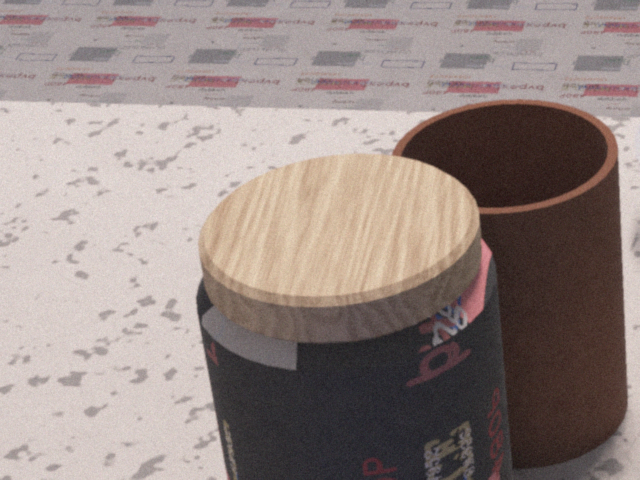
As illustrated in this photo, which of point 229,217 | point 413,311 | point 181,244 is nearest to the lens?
point 413,311

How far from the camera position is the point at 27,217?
0.775m

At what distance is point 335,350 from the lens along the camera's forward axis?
50.1cm

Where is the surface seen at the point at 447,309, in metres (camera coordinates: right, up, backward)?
(0.034, -0.018, -0.510)

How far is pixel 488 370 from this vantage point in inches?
20.76

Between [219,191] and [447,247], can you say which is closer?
[447,247]

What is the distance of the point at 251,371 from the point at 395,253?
5.0 cm

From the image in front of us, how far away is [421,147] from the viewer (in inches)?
23.83

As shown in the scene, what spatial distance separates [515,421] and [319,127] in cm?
24.7

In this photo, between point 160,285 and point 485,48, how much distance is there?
1.820 metres

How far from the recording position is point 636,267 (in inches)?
27.30

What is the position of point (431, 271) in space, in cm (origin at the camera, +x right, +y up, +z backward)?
(2.9, -0.8, -50.0)

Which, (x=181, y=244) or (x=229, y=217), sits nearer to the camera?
(x=229, y=217)

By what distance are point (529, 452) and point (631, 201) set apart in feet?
0.534

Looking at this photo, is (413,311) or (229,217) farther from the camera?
(229,217)

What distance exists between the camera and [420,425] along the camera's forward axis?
20.24 inches

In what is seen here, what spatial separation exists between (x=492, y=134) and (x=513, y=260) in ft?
0.217

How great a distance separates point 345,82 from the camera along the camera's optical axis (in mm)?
2464

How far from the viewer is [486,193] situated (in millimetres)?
627

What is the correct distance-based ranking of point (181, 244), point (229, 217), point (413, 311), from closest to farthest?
point (413, 311) < point (229, 217) < point (181, 244)

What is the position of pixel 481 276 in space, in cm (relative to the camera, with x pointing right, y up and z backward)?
(4.4, -1.0, -52.4)

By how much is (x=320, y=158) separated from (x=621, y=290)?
11.0cm

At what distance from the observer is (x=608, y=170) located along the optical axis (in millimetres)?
568
